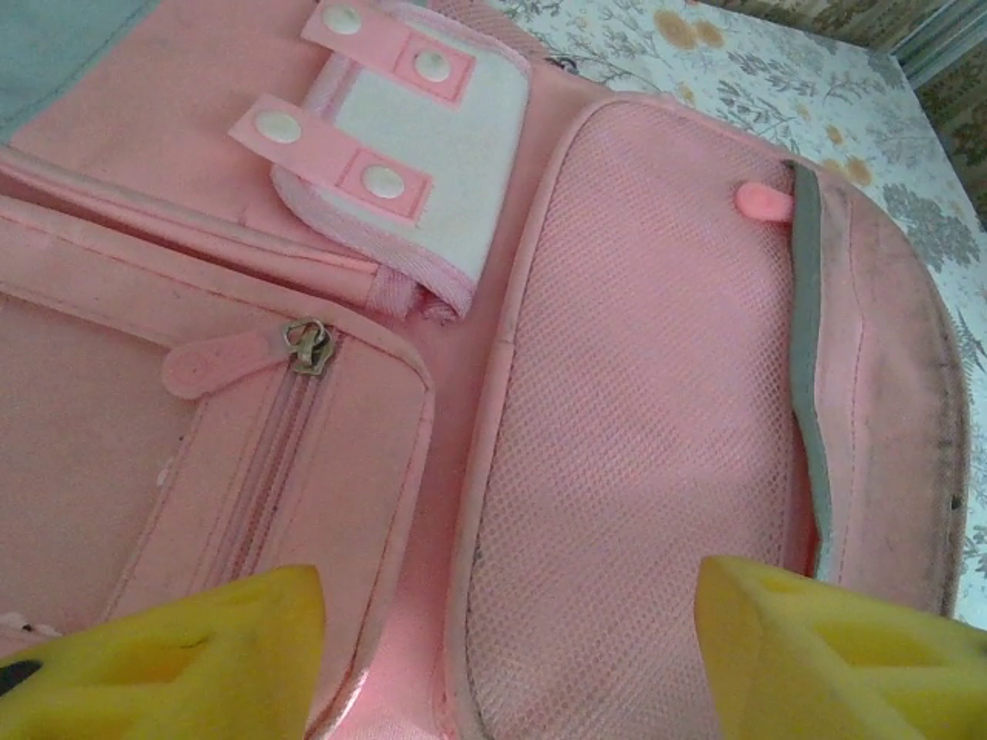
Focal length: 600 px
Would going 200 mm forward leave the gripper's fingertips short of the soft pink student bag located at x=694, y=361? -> No
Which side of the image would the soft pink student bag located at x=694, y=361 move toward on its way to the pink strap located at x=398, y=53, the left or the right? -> Left
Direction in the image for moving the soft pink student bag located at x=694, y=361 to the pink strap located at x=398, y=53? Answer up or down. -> Up
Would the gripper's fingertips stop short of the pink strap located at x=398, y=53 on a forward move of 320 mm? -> No
